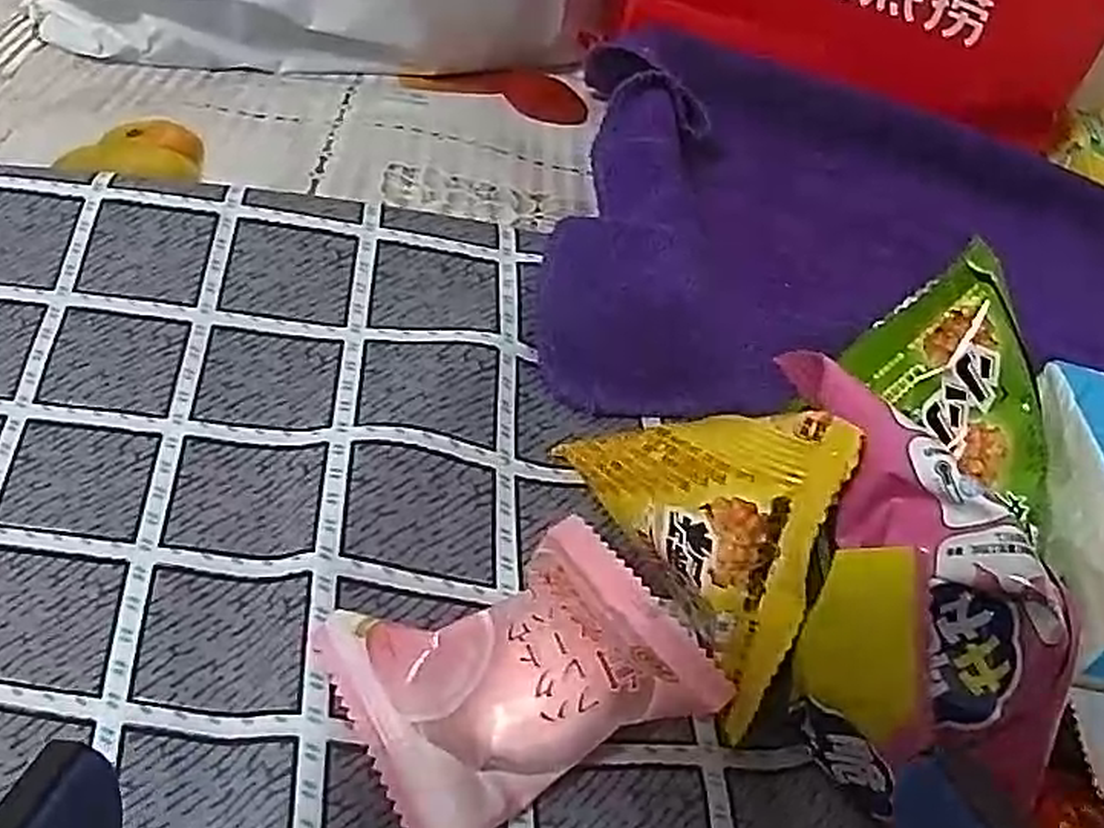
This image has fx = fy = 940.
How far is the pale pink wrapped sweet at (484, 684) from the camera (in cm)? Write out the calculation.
True span ≈ 6.6 cm
Endpoints: (368, 751), (649, 591)
Span in pixels = √((649 - 368)² + (751 - 591)²) = 323 px
Distance = focal length × true span / span in pixels = 940 × 6.6 / 323 = 19.2 cm
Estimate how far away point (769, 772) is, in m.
0.20
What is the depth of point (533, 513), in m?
0.23
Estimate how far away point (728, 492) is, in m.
0.19
